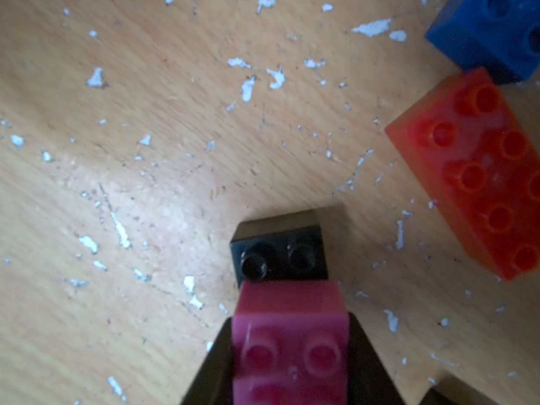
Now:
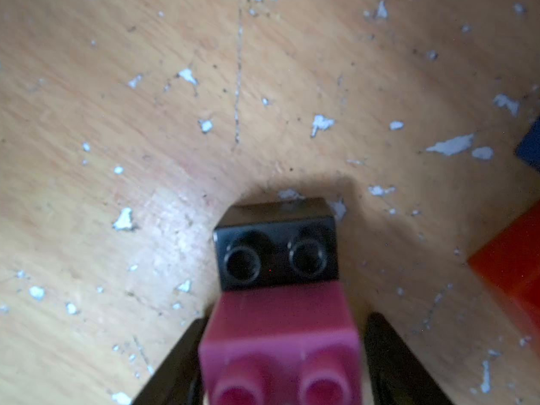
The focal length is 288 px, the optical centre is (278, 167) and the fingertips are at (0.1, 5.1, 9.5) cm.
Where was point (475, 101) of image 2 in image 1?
out of view
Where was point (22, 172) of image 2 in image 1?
[10, 31]
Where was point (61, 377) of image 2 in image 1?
[35, 219]
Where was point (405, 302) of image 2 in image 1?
[332, 164]
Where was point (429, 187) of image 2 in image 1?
[354, 64]
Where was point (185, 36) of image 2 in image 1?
out of view
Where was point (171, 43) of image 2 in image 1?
out of view
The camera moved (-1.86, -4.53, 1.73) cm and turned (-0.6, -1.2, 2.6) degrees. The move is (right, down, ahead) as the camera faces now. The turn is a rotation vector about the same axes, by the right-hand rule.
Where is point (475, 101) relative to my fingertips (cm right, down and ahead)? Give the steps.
Match in image 1: out of view, so can't triangulate
Depth ≈ 8.8 cm
Right of the camera = (x − centre x) × depth / focal length = (475 − 278) × 8.8 / 288 = 6.0 cm
Down from the camera = (y − centre y) × depth / focal length = (101 − 167) × 8.8 / 288 = -2.0 cm
Offset = (right, down, depth) − fingertips = (6.0, -2.0, 8.8) − (0.1, 5.1, 9.5) = (5.9, -7.1, -0.7) cm
Would closing now pinch that exact spot? no
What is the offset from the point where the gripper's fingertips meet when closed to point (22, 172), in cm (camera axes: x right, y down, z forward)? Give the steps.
Match in image 1: (10, 31)
Lens distortion: small, but non-square pixels can throw off triangulation
Depth ≈ 9.1 cm
Right of the camera = (x − centre x) × depth / focal length = (22 − 278) × 9.1 / 288 = -8.1 cm
Down from the camera = (y − centre y) × depth / focal length = (172 − 167) × 9.1 / 288 = 0.2 cm
Offset = (right, down, depth) − fingertips = (-8.1, 0.2, 9.1) − (0.1, 5.1, 9.5) = (-8.2, -4.9, -0.4) cm
Would closing now pinch that exact spot? no
